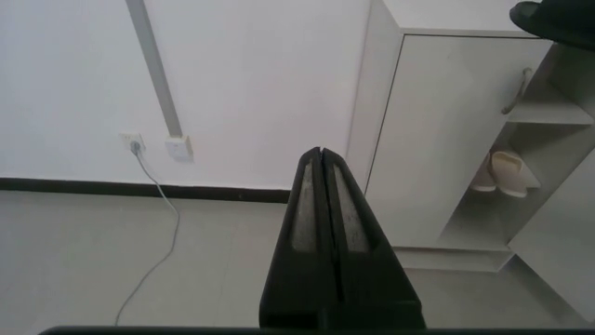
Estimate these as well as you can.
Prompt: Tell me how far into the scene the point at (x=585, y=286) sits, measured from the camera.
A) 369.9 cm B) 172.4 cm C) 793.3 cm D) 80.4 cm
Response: D

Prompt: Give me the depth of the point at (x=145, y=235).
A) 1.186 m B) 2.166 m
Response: A

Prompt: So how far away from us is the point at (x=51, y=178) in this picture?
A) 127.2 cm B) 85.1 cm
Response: A

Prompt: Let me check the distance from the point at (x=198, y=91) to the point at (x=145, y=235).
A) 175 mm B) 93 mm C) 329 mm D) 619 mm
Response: D

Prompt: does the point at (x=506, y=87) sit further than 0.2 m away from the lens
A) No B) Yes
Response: B

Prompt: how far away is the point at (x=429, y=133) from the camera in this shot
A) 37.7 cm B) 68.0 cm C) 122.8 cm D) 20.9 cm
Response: B

